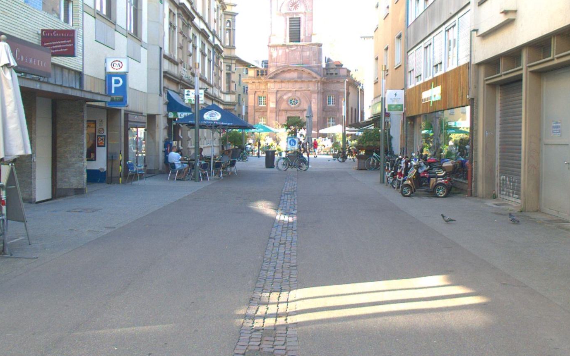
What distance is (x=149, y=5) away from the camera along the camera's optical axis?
27.8m

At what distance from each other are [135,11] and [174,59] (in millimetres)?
6391

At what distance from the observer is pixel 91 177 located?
23859 mm

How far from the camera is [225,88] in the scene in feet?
188

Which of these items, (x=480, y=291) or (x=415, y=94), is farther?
(x=415, y=94)

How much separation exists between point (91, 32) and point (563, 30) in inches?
526

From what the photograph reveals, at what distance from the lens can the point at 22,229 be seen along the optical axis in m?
11.4

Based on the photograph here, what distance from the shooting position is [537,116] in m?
15.2

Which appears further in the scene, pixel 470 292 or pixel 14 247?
pixel 14 247

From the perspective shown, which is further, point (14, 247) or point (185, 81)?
point (185, 81)

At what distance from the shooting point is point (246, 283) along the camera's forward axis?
7616mm

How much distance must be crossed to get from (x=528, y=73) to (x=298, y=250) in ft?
26.2

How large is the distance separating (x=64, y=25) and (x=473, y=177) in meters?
12.1

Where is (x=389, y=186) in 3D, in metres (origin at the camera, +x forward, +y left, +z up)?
(23.63, -3.69, -0.29)

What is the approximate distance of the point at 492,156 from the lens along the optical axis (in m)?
18.9

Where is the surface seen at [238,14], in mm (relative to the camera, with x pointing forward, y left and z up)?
(57391, 3993, 13511)

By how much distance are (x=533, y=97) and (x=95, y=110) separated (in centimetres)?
1515

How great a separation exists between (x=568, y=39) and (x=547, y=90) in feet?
5.95

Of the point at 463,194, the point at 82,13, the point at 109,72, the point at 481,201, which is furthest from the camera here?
the point at 109,72

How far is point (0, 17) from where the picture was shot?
1363 cm

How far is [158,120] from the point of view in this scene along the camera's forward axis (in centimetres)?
3001

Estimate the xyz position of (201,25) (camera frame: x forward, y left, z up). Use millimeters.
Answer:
(43175, 5399, 9484)

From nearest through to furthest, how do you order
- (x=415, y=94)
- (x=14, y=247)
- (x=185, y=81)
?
(x=14, y=247)
(x=415, y=94)
(x=185, y=81)
